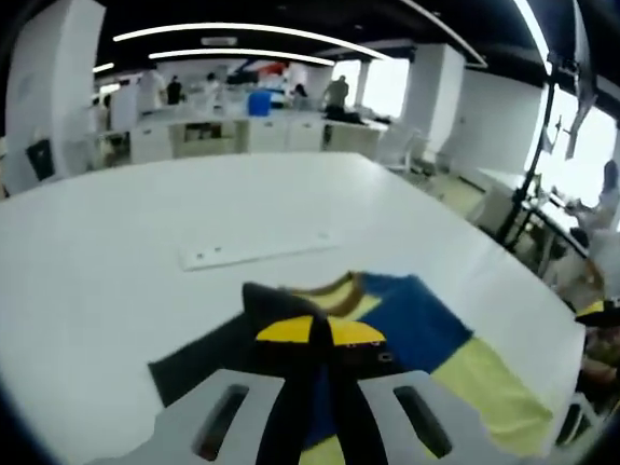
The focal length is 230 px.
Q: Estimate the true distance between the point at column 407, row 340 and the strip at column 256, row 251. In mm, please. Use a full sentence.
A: A straight line from the point at column 407, row 340 to the strip at column 256, row 251 would be 271 mm long.
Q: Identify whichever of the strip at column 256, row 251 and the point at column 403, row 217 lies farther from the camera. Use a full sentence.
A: Of the strip at column 256, row 251 and the point at column 403, row 217, the one with the larger depth is the point at column 403, row 217.
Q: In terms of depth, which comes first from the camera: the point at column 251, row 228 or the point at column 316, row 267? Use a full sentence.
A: The nearer to the camera, of the point at column 251, row 228 and the point at column 316, row 267, is the point at column 316, row 267.
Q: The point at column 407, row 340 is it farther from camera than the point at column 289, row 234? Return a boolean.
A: False
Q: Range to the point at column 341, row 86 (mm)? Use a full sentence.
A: The distance between the camera and the point at column 341, row 86 comes out to 3953 mm.
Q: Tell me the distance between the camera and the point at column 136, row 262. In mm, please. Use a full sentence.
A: The camera sees the point at column 136, row 262 at a depth of 302 mm.
